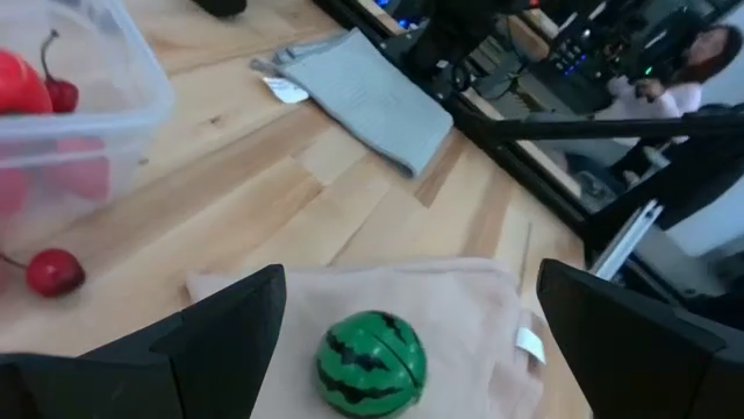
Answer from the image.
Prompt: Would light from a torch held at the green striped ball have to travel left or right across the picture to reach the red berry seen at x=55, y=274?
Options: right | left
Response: left

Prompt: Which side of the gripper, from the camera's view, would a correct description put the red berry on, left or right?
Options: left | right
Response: left

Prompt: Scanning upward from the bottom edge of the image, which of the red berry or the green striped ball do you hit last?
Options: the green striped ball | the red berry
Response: the red berry

